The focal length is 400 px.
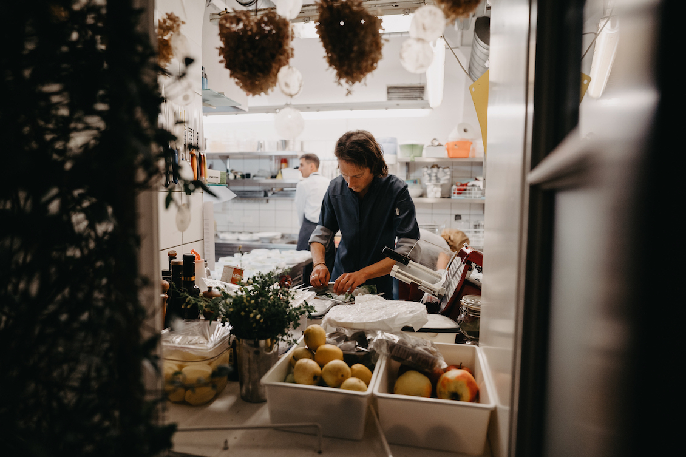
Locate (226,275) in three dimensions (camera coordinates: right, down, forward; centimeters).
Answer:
(-57, 23, 193)

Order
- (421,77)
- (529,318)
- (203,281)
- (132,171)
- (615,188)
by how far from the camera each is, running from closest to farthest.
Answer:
(615,188) → (132,171) → (529,318) → (203,281) → (421,77)

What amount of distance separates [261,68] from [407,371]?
89 centimetres

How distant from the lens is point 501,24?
3.54 feet

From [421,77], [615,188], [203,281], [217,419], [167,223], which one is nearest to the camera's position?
[615,188]

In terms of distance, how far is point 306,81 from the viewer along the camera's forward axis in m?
5.82

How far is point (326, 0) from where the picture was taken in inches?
36.2

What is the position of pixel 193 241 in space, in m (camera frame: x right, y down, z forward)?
(-1.07, 0.09, 2.82)

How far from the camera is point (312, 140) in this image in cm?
600

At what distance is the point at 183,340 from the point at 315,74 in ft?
17.4

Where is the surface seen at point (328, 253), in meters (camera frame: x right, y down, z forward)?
(-0.12, 0.20, 3.18)

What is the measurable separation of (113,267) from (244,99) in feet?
12.4

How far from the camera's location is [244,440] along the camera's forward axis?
0.94 meters

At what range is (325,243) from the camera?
284 centimetres

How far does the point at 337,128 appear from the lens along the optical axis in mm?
5967

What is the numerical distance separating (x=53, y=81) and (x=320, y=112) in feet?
16.7

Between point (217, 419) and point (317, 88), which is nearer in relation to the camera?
point (217, 419)

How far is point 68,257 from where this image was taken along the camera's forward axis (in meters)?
0.49

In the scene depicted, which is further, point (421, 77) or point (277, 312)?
point (421, 77)

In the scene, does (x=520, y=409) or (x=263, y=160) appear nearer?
(x=520, y=409)

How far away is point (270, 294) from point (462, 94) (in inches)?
204

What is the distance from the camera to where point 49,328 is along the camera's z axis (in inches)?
20.5
